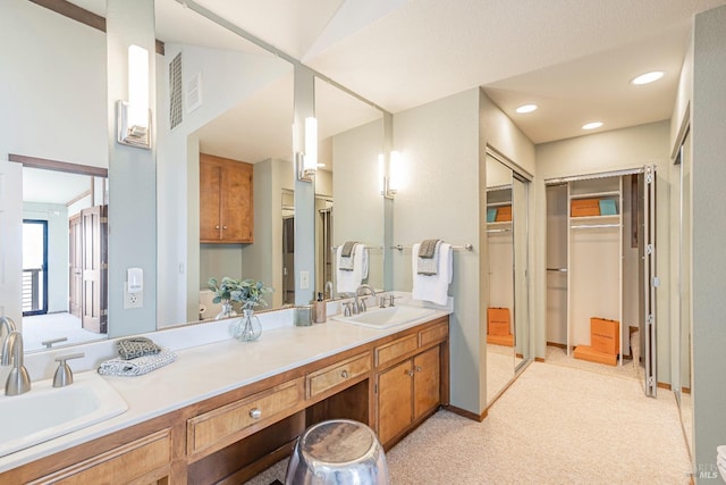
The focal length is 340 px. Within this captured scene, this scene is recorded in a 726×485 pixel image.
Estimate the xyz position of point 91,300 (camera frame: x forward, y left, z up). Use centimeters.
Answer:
(141, 114, -24)

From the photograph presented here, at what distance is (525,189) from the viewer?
3863mm

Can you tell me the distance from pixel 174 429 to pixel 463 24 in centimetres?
224

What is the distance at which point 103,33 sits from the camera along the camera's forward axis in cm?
142

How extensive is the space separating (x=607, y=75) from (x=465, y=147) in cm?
104

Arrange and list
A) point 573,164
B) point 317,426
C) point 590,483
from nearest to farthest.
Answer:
point 317,426
point 590,483
point 573,164

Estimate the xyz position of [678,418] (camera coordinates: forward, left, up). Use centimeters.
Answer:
(255, -240, -134)

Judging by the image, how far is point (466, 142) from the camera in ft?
8.50

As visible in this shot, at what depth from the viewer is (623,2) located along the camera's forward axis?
5.34 ft

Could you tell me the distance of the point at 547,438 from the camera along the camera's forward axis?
2.30 metres

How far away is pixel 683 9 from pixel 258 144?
236cm

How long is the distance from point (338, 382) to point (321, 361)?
7.3 inches

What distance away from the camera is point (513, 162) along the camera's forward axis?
127 inches

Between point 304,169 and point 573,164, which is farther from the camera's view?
point 573,164

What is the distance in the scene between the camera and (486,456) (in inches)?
83.4

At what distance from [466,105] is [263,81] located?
4.95 ft

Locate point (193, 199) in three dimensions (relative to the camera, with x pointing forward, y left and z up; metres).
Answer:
(1.76, 0.89, 0.23)

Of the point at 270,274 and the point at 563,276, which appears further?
the point at 563,276

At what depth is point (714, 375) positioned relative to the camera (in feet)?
5.43

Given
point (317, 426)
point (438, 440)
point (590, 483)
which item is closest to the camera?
point (317, 426)

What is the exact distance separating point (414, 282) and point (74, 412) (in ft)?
7.04

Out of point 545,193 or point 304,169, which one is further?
point 545,193

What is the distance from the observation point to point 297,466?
130 centimetres
